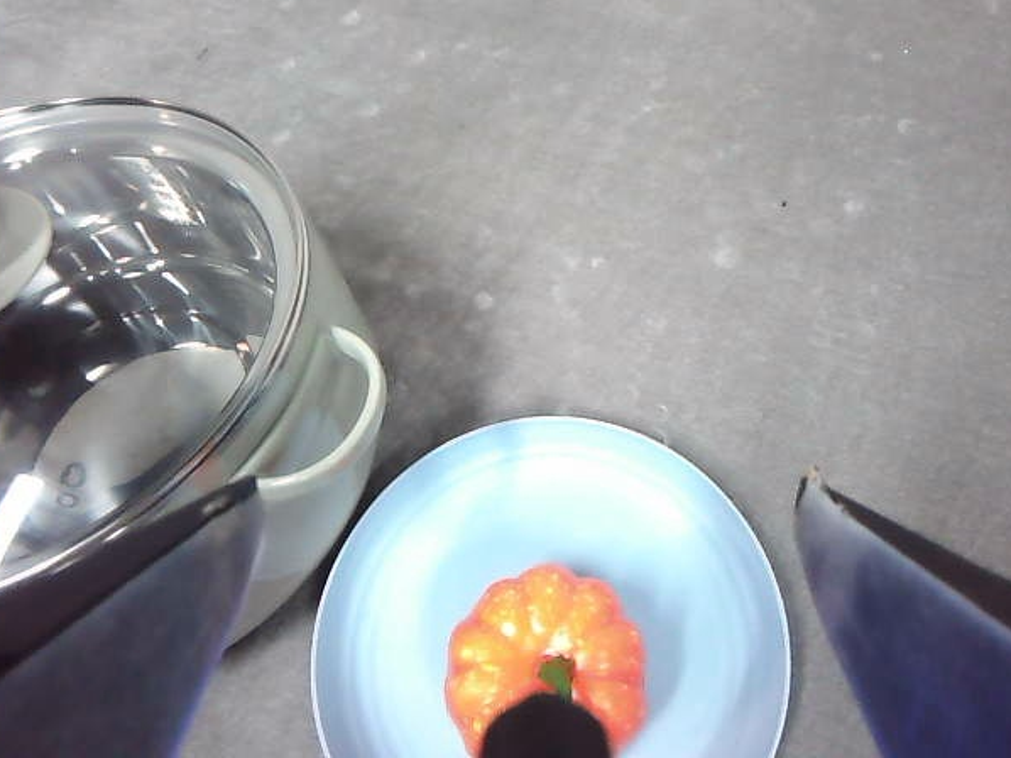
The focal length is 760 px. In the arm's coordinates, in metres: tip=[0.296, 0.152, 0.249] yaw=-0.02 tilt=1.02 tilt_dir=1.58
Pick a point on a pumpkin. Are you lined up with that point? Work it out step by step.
Pumpkin: pixel (543, 657)
Where the gripper would land if lowered straight down: (547, 711)
Offset right in the image ≈ -0.001 m
Offset up in the image ≈ 0.019 m
Image right, in the arm's axes = (cos(yaw), sin(yaw)) = (cos(-0.02), sin(-0.02)) = (1.000, -0.020)
Image up, in the arm's axes = (-sin(yaw), cos(yaw)) = (0.020, 1.000)
Move = offset right × image right + offset up × image up = -0.001 × (1.000, -0.020) + 0.019 × (0.020, 1.000) = (-0.001, 0.019) m
Goal = tip + move = (0.296, 0.152) + (-0.001, 0.019) = (0.295, 0.171) m
Length of the move = √((-0.001)² + 0.019²) = 0.019 m
Lined up (within 0.02 m)? 0.019 < 0.02, so yes
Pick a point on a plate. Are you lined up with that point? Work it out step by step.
Plate: pixel (656, 523)
Where the gripper would land if lowered straight down: (547, 711)
Offset right in the image ≈ 0.050 m
Offset up in the image ≈ 0.091 m
Image right, in the arm's axes = (cos(yaw), sin(yaw)) = (cos(-0.02), sin(-0.02)) = (1.000, -0.020)
Image up, in the arm's axes = (-sin(yaw), cos(yaw)) = (0.020, 1.000)
Move = offset right × image right + offset up × image up = 0.050 × (1.000, -0.020) + 0.091 × (0.020, 1.000) = (0.052, 0.090) m
Goal = tip + move = (0.296, 0.152) + (0.052, 0.090) = (0.348, 0.242) m
Length of the move = √(0.052² + 0.090²) = 0.104 m
Lined up (within 0.02 m)? 0.104 ≥ 0.02, so no
